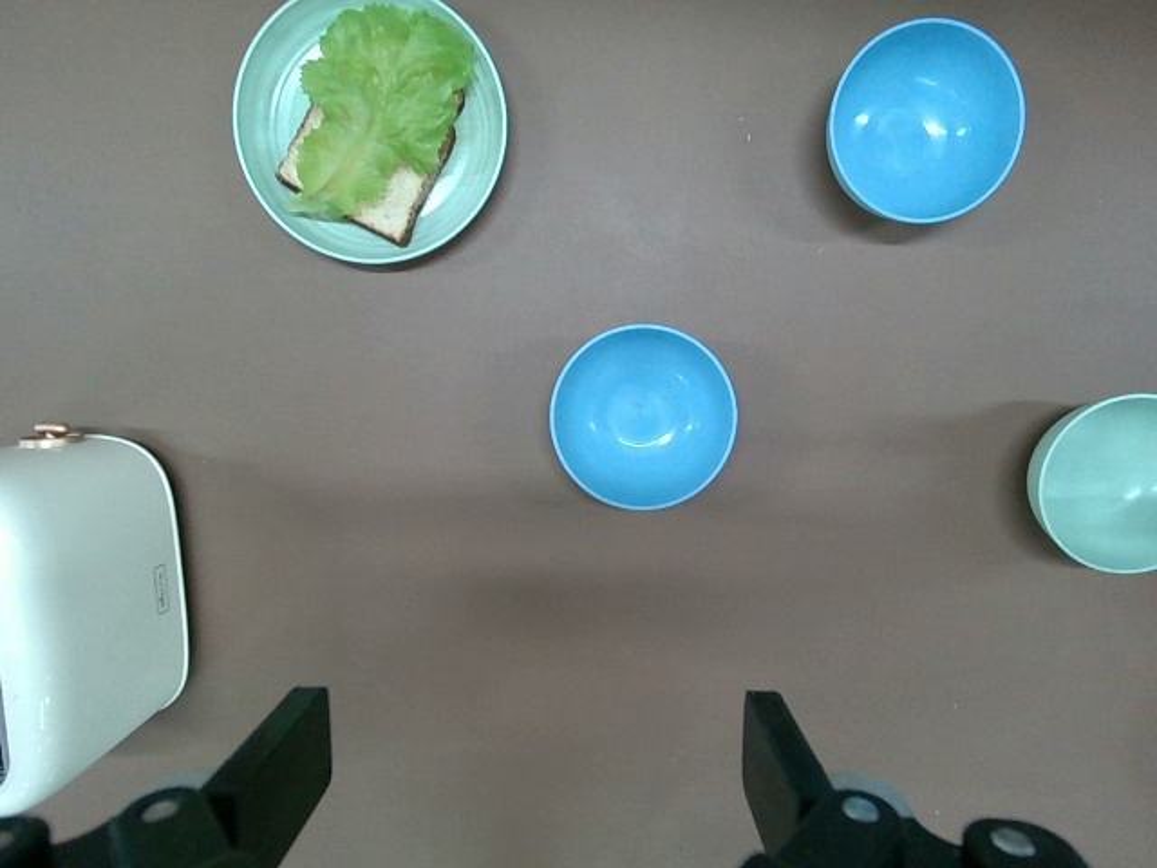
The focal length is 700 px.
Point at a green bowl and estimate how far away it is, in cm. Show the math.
Position in the image: (1101, 485)
Edge pixels: (1091, 405), (1091, 568)
Span in pixels = 568 - 405 = 163 px
Actual span ≈ 12.2 cm
Depth = focal length * actual span / span in pixels = 700 * 12.2 / 163 = 52.4 cm
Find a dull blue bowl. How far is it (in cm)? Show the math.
Position in the image: (646, 416)
Edge pixels: (550, 417), (738, 417)
Span in pixels = 738 - 550 = 188 px
Actual span ≈ 13.5 cm
Depth = focal length * actual span / span in pixels = 700 * 13.5 / 188 = 50.3 cm
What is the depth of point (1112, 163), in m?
0.52
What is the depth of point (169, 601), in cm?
53.7
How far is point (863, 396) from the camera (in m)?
0.55
